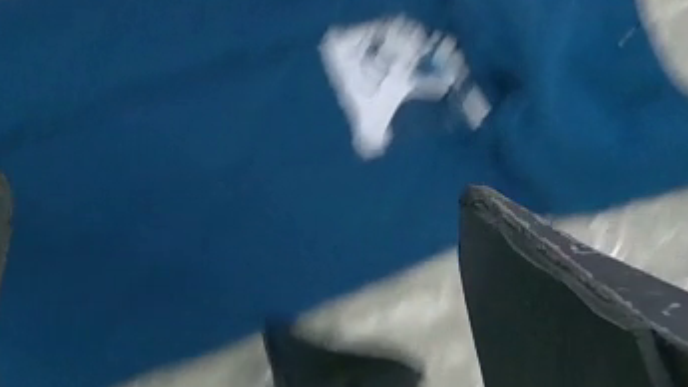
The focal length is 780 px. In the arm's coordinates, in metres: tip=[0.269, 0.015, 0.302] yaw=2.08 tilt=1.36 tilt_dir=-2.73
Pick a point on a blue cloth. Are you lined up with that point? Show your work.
Blue cloth: pixel (232, 140)
Where the gripper would land if lowered straight down: (24, 376)
Error right in the picture: about 0.104 m
Error up in the picture: about 0.145 m
Picture right, in the arm's axes = (cos(yaw), sin(yaw)) = (cos(2.08), sin(2.08)) = (-0.487, 0.873)
Picture up, in the arm's axes = (-sin(yaw), cos(yaw)) = (-0.873, -0.487)
Move = error right * picture right + error up * picture up = 0.104 * (-0.487, 0.873) + 0.145 * (-0.873, -0.487) = (-0.177, 0.020) m
Target = tip + move = (0.269, 0.015) + (-0.177, 0.020) = (0.092, 0.035) m
Length of the move = sqrt((-0.177)^2 + 0.020^2) = 0.178 m
Lined up (within 0.02 m)? 0.178 >= 0.02, so no
